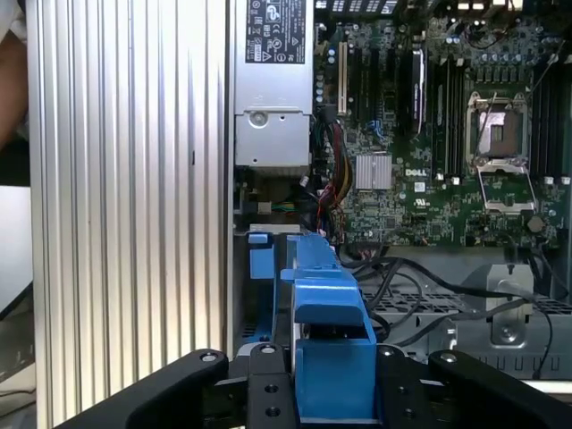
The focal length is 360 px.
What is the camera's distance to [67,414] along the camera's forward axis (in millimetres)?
462

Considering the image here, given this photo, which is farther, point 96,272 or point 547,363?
point 96,272

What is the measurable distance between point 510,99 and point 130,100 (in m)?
0.479

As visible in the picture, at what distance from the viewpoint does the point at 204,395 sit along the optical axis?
9.9cm

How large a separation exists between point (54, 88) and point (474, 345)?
59.0 centimetres

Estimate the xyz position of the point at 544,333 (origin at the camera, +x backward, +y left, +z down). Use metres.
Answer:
(-0.368, -0.273, 0.120)

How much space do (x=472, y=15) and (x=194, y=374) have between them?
1.658 ft

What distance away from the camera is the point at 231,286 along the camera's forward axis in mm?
300

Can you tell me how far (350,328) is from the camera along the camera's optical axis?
0.335 ft

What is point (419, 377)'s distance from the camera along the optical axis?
0.100 meters

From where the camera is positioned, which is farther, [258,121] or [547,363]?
[547,363]

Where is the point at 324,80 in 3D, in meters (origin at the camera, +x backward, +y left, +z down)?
(-0.432, -0.048, -0.170)

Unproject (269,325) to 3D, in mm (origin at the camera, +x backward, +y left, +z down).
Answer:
(-386, 17, 116)

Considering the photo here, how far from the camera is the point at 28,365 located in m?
0.514

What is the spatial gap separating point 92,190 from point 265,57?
0.985 ft

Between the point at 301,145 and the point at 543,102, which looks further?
the point at 543,102

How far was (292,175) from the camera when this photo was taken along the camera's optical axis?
1.251ft

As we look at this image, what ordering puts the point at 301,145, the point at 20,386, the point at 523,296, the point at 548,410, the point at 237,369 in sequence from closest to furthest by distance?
the point at 548,410
the point at 237,369
the point at 301,145
the point at 523,296
the point at 20,386

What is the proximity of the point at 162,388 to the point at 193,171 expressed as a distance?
1.296 feet

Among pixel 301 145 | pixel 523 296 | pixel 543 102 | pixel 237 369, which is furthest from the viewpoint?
pixel 543 102

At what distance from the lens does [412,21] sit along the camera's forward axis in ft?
1.401

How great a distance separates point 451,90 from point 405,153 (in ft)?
0.301

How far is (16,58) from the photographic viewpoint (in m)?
0.531
